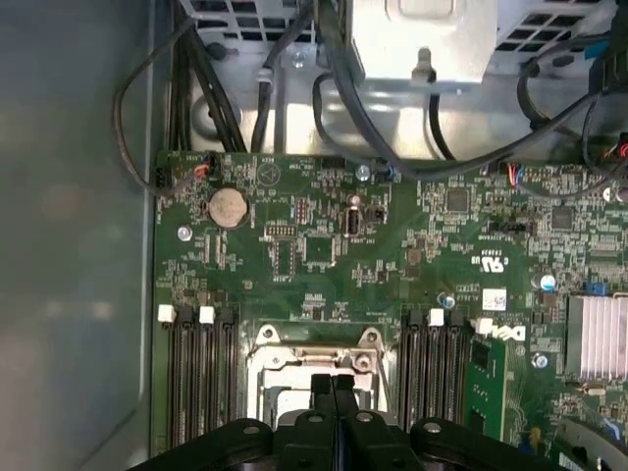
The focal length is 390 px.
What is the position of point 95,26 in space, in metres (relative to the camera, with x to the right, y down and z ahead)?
(-0.084, -0.082, 0.149)

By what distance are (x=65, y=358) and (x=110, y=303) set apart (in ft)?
0.114

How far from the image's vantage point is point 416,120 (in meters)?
0.222

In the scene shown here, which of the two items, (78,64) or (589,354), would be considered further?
(589,354)

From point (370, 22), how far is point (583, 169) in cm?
15.7

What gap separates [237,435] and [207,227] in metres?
0.128

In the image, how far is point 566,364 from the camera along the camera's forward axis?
211mm

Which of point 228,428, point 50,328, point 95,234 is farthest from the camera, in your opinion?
point 95,234

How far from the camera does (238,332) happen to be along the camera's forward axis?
20.9 cm

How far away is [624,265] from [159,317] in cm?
24.8

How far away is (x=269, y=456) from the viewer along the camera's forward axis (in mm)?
101

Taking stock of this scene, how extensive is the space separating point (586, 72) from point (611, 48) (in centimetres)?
7.7

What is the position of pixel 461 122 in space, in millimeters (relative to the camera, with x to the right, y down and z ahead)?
(86, -68, 222)

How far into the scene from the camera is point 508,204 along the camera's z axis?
0.689 feet

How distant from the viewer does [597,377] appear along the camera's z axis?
20.2cm

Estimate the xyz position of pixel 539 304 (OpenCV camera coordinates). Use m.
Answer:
(0.124, 0.035, 0.211)

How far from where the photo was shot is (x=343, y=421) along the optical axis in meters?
0.114

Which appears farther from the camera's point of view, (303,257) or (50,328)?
(303,257)

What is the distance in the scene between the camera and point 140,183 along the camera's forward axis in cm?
17.8

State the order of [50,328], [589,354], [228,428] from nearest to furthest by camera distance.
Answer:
[228,428] → [50,328] → [589,354]

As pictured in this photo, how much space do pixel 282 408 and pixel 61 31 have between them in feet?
0.612

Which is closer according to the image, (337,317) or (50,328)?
(50,328)

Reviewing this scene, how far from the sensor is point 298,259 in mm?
209
